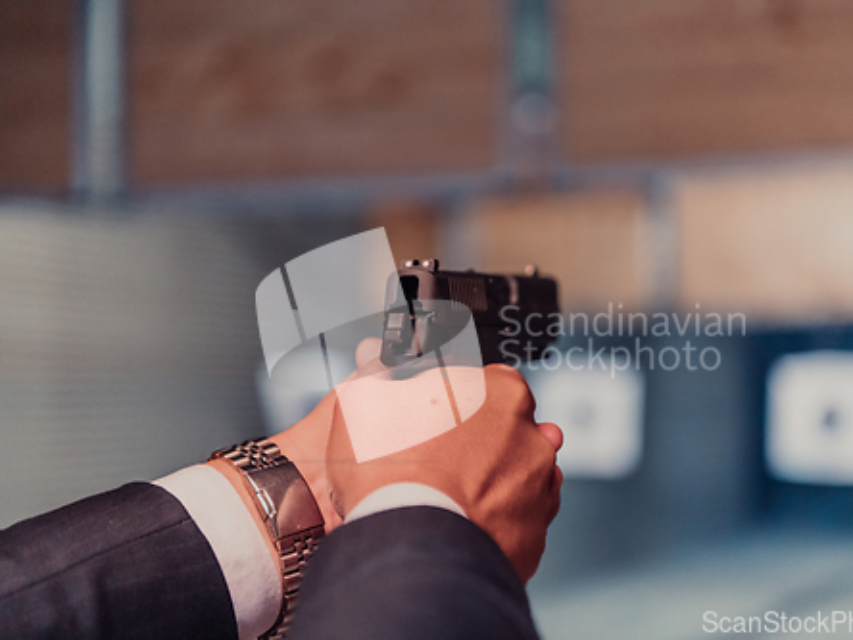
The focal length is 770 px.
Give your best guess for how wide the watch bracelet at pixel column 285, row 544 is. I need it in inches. 0.9 in
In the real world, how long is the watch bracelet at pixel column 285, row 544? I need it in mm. 75 mm
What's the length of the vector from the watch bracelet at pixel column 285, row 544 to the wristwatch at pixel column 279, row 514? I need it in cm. 1.1 cm
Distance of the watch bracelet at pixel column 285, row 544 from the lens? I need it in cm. 28.5 cm
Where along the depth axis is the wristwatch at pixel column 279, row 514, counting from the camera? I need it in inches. 11.3 in
